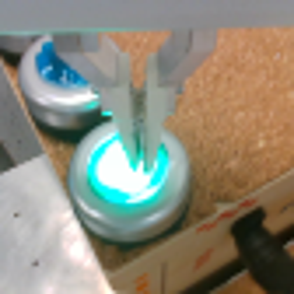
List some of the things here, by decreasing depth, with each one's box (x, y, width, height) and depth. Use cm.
- silver metal plate: [0, 63, 42, 101], 142.0 cm
- silver metal plate: [0, 154, 112, 140], 64.5 cm
- black handle: [231, 210, 63, 84], 26.2 cm
- round silver push light: [18, 35, 84, 95], 21.4 cm
- round silver push light: [66, 122, 123, 120], 18.3 cm

